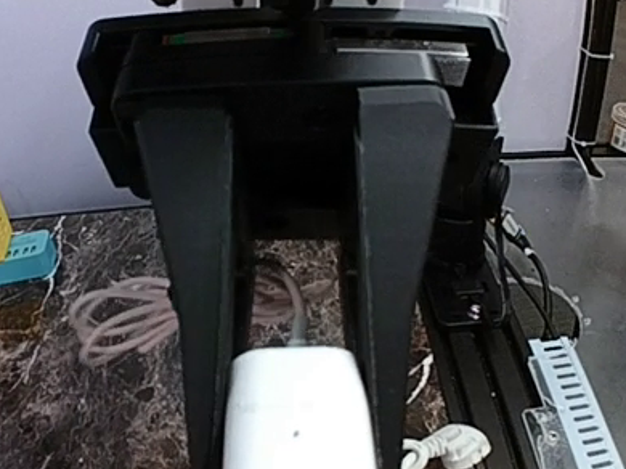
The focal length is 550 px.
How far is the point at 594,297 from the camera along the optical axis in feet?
1.61

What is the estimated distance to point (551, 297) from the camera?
1.616ft

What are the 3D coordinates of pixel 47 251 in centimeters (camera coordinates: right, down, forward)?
(-28.9, 1.7, 55.2)

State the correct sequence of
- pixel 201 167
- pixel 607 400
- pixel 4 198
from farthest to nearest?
pixel 4 198
pixel 607 400
pixel 201 167

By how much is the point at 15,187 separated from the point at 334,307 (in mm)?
523

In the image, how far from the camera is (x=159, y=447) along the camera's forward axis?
38.5cm

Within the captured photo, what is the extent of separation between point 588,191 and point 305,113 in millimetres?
635

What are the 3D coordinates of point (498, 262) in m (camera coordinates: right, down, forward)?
(0.189, 0.027, 0.540)

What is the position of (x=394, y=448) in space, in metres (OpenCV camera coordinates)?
(0.016, 0.040, 0.099)

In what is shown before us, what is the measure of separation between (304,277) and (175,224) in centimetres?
44.1

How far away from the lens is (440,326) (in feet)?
1.56

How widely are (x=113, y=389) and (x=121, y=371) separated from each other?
2.1 cm

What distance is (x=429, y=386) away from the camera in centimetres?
42.6

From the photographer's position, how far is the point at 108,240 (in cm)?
60.9

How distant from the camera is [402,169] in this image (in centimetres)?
10.6

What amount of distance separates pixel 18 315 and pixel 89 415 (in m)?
0.17

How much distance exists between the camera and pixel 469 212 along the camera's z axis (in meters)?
0.47

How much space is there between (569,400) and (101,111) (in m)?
0.41

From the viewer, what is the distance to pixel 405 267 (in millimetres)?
103

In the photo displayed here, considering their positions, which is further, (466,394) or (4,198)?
(4,198)

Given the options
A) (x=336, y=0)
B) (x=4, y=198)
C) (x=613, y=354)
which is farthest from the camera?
(x=4, y=198)

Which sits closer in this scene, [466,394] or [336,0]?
[336,0]

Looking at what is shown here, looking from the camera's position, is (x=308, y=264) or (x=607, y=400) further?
(x=308, y=264)
